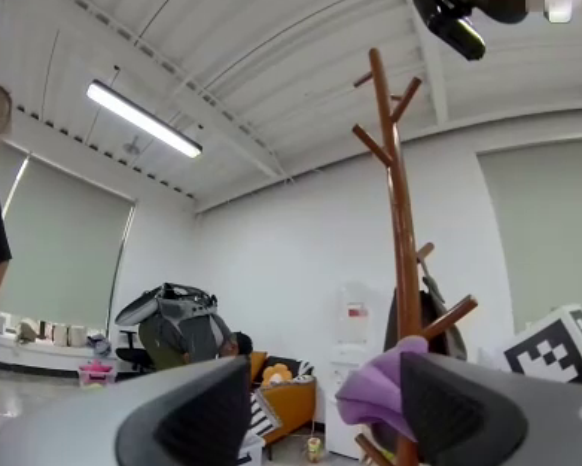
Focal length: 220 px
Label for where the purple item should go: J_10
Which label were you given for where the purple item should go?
J_10
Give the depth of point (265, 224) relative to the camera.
2.76 meters
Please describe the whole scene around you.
A brown wooden coat rack with peg-like branches stands close by, with a purple cloth item low down between the dark gripper fingers. Behind it are an orange-brown sofa with cushions, a dark and grey bulky item, and a white wall. A long light is lit on the white ceiling, and a black and white patterned marker is at the right.
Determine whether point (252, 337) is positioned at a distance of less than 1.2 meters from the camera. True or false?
False
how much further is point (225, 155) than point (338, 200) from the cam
0.42 meters
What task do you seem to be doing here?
It looks like handling a purple cloth item at a coat rack.
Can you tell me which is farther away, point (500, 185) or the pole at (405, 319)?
Point (500, 185)
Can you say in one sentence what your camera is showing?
A gripper is in front of a brown wooden coat rack with a purple cloth item at it, in a white-walled room with a high ceiling.
